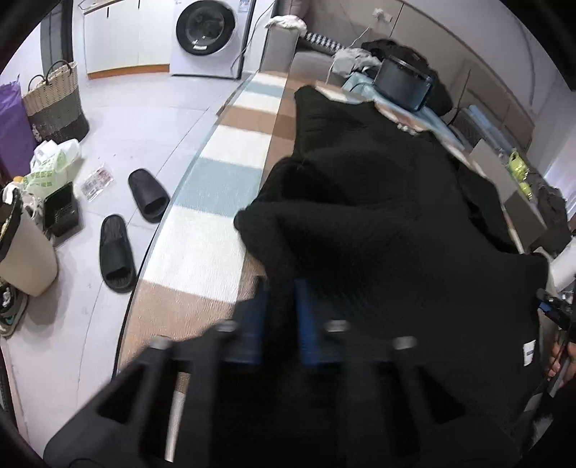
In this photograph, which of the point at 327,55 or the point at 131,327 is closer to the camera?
the point at 131,327

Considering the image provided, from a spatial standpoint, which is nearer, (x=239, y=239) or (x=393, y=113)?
(x=239, y=239)

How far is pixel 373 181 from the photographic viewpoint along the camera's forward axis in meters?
0.218

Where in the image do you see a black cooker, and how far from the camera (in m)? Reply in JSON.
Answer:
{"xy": [403, 83], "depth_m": 0.758}

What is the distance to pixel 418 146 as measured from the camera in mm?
330

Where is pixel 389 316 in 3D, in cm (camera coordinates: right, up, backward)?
(8.3, -6.6, -14.4)

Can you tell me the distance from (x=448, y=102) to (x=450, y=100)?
1.80 inches

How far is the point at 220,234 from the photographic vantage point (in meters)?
0.158

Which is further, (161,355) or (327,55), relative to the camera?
(327,55)

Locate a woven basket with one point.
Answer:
(54, 101)

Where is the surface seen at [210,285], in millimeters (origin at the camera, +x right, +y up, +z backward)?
(-44, -36, -135)

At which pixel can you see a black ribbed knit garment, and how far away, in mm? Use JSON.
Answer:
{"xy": [378, 202], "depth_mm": 212}

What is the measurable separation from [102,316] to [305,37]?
6.664 feet

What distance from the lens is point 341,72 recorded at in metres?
1.204

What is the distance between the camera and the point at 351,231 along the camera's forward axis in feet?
0.505

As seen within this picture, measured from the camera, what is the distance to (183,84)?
4.720ft

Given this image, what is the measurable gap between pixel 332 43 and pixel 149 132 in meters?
1.500

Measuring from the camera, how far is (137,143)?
954mm

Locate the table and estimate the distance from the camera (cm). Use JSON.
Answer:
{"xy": [216, 202], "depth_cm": 17.3}

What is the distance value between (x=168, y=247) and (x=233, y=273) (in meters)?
0.051

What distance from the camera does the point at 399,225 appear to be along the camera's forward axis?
0.562 ft

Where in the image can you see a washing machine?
[208,36]
